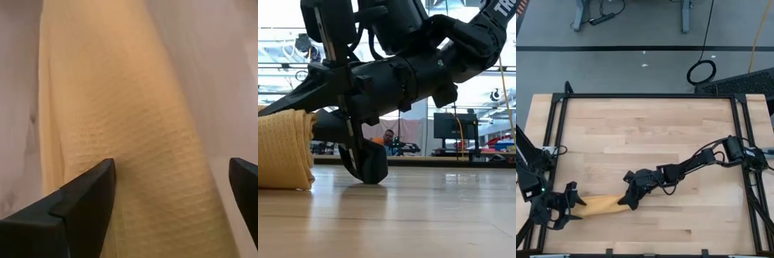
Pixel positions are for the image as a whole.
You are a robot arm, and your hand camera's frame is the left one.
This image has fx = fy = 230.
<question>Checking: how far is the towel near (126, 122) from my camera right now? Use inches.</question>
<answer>5.1 in</answer>
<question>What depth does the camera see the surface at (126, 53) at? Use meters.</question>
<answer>0.136 m</answer>
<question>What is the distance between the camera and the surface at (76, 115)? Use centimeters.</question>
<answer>14.1 cm</answer>
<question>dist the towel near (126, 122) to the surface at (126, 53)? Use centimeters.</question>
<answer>4.2 cm</answer>
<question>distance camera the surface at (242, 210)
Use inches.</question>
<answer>3.5 in</answer>
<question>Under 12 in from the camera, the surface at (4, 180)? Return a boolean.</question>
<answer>true</answer>
